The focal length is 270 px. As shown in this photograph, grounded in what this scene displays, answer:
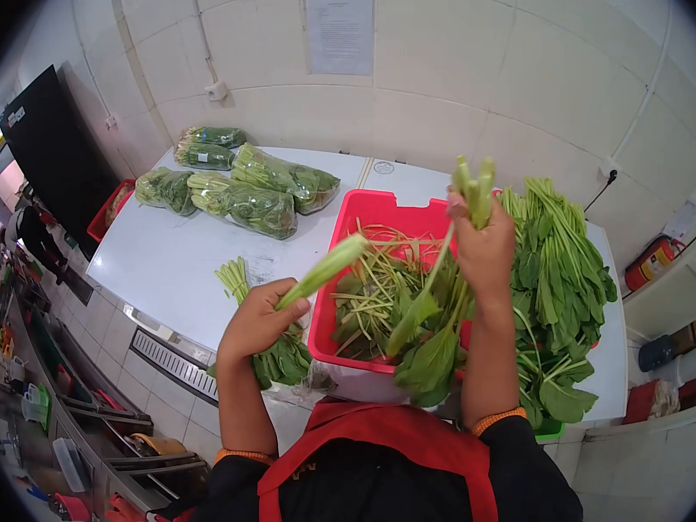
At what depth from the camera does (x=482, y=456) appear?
218mm

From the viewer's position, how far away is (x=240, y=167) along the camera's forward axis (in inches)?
33.80

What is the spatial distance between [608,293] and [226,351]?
2.702 ft

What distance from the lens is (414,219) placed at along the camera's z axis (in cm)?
75.7

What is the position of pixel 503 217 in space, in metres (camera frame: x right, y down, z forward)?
(0.168, -0.048, 0.254)

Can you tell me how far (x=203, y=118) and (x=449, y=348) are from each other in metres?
1.371

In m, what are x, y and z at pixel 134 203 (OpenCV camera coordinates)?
(-1.045, -0.279, 0.976)

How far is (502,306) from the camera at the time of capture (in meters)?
0.269

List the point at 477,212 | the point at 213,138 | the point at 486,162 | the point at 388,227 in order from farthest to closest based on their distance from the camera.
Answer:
the point at 213,138
the point at 388,227
the point at 477,212
the point at 486,162

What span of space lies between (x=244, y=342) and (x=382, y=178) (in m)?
0.824

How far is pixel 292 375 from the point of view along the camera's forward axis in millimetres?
591

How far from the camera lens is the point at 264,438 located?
352mm

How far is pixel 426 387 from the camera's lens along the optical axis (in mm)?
430

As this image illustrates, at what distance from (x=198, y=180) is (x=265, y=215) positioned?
12.55 inches

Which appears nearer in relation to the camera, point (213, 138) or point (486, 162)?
point (486, 162)

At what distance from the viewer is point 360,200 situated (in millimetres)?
709

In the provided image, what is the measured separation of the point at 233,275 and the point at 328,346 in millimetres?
346

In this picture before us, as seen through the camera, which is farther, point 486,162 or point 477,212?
point 477,212

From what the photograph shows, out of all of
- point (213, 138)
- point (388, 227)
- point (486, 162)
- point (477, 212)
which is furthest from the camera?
point (213, 138)

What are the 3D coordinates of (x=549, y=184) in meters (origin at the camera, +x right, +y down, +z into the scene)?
(0.554, -0.216, 0.567)

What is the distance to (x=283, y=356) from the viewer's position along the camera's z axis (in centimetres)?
61.1

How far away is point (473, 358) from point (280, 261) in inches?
23.67
